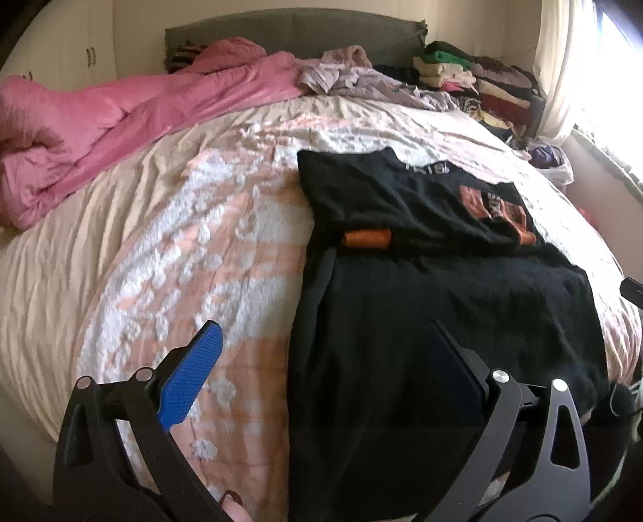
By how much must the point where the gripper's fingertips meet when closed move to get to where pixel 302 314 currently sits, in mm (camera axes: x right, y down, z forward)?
(-13, 7, 43)

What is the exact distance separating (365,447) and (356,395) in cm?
4.0

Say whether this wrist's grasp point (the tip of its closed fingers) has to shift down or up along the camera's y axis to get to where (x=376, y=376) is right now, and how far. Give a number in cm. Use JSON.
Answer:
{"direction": "down", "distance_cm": 4.8}

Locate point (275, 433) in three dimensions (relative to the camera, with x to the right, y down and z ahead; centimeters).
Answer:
(-3.2, 12.2, 13.7)

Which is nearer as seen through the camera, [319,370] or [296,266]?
[319,370]

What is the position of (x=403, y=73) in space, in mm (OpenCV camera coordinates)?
(625, -1385, 1421)

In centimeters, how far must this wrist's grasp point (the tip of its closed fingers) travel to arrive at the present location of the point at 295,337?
4.1

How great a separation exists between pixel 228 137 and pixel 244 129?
0.044 metres

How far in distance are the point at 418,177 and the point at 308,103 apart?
0.600m

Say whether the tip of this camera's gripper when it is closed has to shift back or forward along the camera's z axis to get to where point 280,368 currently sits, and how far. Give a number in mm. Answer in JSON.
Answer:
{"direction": "forward", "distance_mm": 37}

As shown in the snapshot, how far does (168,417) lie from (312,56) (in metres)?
2.003

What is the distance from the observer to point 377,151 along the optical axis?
36.7cm

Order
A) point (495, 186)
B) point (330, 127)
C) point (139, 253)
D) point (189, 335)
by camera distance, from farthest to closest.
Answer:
point (330, 127), point (495, 186), point (139, 253), point (189, 335)

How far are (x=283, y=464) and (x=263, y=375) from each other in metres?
0.070

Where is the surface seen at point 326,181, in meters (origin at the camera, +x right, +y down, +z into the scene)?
(0.007, -0.091, 0.291)

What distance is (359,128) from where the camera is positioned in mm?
499

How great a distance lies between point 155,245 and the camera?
24.2 centimetres

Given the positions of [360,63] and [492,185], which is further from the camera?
[360,63]

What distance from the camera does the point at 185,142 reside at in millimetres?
502

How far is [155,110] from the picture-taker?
1.740ft

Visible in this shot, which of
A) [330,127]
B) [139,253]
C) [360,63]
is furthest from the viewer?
[360,63]

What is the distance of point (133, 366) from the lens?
0.149 m

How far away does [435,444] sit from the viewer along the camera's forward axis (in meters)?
0.125

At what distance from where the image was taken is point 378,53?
1391mm

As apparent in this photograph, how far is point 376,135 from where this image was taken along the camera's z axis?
0.489 metres

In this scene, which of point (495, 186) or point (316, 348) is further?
point (495, 186)

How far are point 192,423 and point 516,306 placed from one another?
299mm
